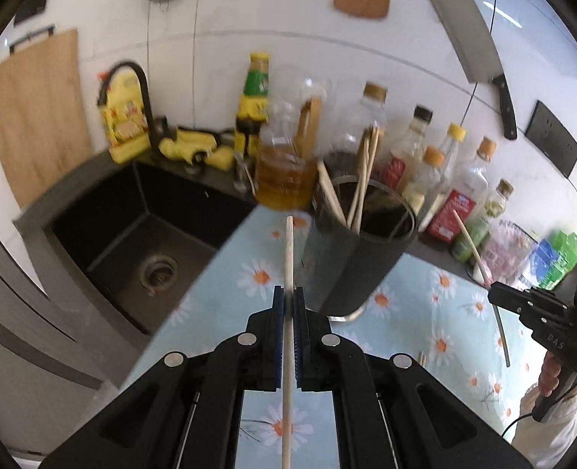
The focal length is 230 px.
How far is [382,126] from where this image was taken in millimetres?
294

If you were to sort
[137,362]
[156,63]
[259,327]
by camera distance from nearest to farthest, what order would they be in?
1. [259,327]
2. [137,362]
3. [156,63]

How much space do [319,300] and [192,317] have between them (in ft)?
0.538

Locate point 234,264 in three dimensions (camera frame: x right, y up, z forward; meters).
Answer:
(-0.080, -0.045, 0.339)

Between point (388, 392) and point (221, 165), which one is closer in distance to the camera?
point (388, 392)

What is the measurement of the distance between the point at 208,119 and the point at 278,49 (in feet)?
0.854

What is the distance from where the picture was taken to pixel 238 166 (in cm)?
43.2

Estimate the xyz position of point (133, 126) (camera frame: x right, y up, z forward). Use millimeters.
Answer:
(-409, 286, 469)

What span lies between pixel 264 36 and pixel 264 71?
94 mm

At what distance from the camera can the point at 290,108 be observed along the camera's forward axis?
376mm

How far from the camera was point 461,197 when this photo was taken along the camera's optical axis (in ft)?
1.095

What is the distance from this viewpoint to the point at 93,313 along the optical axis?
239 millimetres

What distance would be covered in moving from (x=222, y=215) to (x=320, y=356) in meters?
0.456

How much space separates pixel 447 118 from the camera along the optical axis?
311 millimetres

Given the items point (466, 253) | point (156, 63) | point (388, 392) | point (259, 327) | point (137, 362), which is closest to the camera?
point (388, 392)

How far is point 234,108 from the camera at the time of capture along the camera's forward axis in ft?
1.564

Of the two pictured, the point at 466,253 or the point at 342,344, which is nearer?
the point at 342,344

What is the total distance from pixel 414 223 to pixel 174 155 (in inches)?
21.01

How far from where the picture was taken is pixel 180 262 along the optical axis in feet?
1.782

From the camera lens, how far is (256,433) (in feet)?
0.609

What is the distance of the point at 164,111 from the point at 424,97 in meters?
0.665

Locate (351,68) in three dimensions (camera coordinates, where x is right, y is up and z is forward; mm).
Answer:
(113, 297, 331)

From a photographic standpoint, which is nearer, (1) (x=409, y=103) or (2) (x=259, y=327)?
(2) (x=259, y=327)
